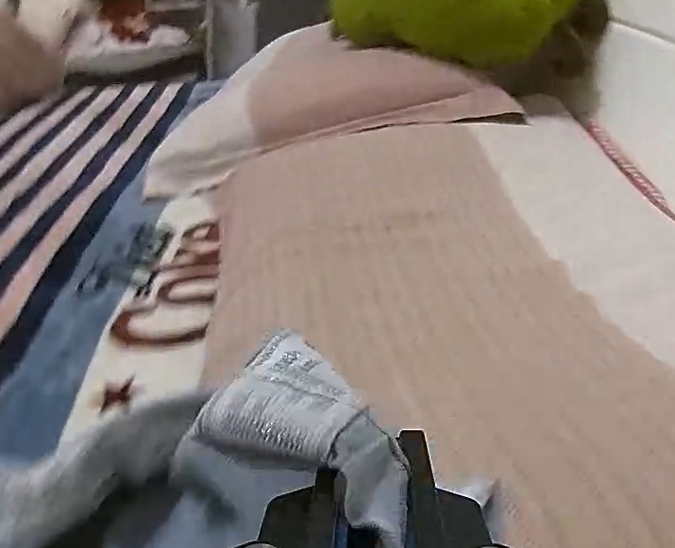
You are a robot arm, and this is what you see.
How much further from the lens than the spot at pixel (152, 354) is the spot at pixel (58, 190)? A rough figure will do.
11 inches.
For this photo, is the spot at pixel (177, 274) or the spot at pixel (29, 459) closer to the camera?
The spot at pixel (29, 459).
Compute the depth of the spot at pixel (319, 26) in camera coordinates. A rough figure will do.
43 inches.
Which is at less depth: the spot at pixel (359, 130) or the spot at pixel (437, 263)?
The spot at pixel (437, 263).
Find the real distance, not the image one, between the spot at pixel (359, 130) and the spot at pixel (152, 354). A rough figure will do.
13 inches.
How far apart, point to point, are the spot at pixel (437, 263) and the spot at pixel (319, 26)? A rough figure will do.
33 inches.
